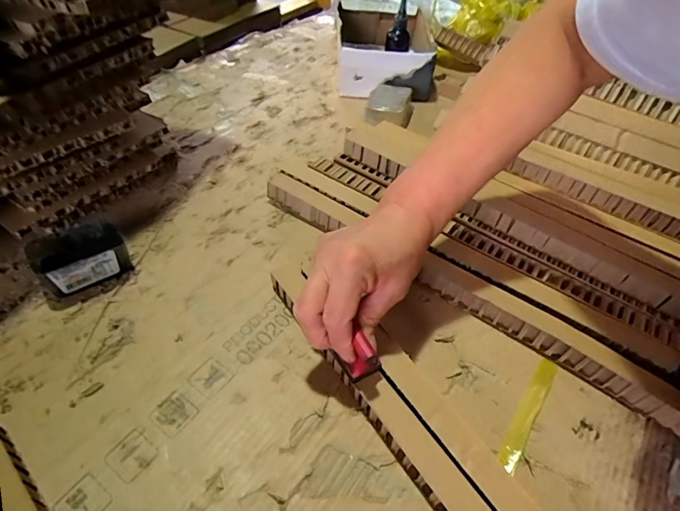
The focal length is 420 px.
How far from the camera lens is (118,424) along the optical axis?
0.326m

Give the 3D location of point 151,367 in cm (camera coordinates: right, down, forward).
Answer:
(-16.2, 9.6, 36.0)

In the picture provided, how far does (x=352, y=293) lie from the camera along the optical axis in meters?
0.304

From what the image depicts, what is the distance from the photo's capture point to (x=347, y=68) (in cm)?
67.6

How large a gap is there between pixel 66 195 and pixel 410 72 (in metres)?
0.522

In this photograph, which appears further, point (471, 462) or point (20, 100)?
point (20, 100)

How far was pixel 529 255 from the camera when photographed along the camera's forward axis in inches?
17.84

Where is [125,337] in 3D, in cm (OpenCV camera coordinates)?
(-19.4, 7.4, 37.7)

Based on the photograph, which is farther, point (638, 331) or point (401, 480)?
point (638, 331)

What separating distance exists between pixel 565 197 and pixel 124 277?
494 millimetres

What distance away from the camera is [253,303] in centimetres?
41.3

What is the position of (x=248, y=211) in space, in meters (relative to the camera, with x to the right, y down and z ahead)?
(-0.109, -0.053, 0.500)

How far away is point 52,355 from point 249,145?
1.153ft

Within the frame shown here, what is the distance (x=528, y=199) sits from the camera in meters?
0.484

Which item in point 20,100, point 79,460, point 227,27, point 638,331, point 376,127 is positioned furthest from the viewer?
point 227,27

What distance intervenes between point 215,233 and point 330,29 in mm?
647

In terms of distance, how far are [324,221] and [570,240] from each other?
265mm

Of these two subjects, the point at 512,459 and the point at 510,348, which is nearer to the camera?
the point at 512,459

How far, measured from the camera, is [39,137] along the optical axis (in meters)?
0.392

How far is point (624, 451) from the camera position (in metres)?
0.347

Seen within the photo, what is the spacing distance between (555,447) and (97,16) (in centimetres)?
53.8

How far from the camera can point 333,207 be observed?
479 mm

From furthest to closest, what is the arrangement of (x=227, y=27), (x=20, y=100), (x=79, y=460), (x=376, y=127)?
(x=227, y=27), (x=376, y=127), (x=20, y=100), (x=79, y=460)
